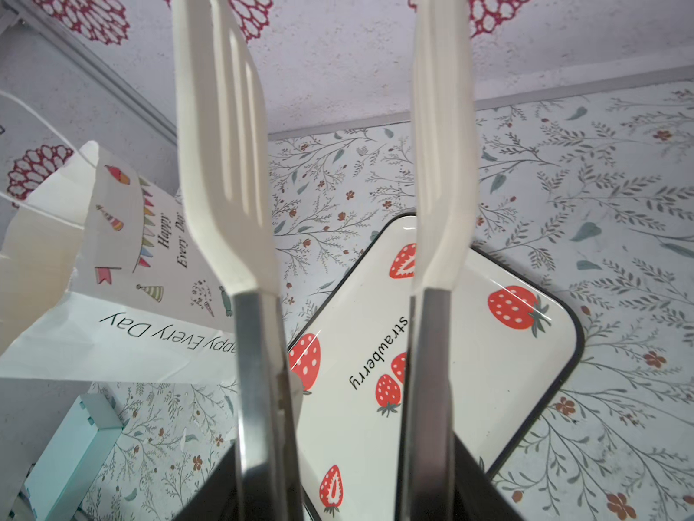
### Please compare the surface at [416, 290] and the surface at [514, 464] and say which is nearer to the camera.
Looks like the surface at [416, 290].

### Hey, which is nearer the camera, the surface at [142, 284] or the surface at [132, 410]?
I'd say the surface at [142, 284].

### Checking: how far is the surface at [30, 293] from my camera right now?
Somewhere near 0.312 m.

### Which is the far one, the surface at [196, 440] or the surface at [315, 403]?
The surface at [196, 440] lies farther out.

### Please compute the straight-line distance between the surface at [416, 290] and the surface at [30, 293].
The distance is about 0.432 m.

### How far do you reckon the surface at [132, 410] is from the surface at [514, 464]?
That's roughly 0.611 m.

### Measure the straight-line distance from the surface at [142, 284] to the surface at [196, 440].
Estimated: 0.288 m.

